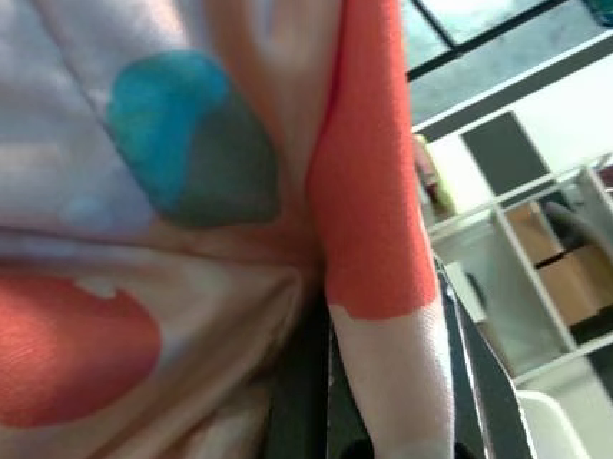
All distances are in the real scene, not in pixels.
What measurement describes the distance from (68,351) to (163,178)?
0.024 m

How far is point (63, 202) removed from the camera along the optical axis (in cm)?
7.2

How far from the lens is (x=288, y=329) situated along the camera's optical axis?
86mm

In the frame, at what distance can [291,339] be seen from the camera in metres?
0.084

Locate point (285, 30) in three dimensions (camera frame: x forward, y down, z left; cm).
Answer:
(6.8, -2.4, 0.2)

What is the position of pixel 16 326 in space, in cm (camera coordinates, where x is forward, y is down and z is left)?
(6.7, 1.1, 3.2)

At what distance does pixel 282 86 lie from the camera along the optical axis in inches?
2.82

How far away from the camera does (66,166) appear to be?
0.233 feet

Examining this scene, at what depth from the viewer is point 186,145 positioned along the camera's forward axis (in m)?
0.075

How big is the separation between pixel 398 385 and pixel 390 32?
4.0 centimetres

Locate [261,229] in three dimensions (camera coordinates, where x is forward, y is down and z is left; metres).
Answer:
(0.084, 0.000, 0.006)

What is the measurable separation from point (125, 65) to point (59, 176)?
16 millimetres

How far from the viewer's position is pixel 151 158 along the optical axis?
0.244ft

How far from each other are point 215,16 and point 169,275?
3.5 cm

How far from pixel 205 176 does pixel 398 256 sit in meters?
0.028

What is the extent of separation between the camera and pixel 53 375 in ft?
0.222

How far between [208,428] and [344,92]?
0.159 ft

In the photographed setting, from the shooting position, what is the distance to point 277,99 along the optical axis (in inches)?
2.88
